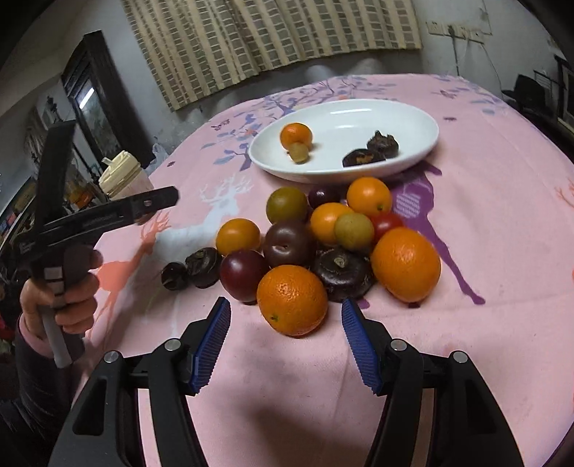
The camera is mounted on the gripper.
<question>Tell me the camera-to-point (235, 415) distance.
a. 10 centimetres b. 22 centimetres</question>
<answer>a</answer>
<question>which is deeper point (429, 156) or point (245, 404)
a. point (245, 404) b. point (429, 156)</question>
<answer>b</answer>
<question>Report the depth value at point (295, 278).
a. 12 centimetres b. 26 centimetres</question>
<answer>a</answer>
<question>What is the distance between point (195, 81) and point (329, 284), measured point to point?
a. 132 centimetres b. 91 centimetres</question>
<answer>a</answer>
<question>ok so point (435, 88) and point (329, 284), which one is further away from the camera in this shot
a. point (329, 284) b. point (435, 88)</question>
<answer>b</answer>
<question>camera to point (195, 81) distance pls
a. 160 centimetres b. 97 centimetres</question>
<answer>b</answer>
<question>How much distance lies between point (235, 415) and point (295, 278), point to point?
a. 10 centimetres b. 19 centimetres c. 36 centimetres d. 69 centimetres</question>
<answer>a</answer>
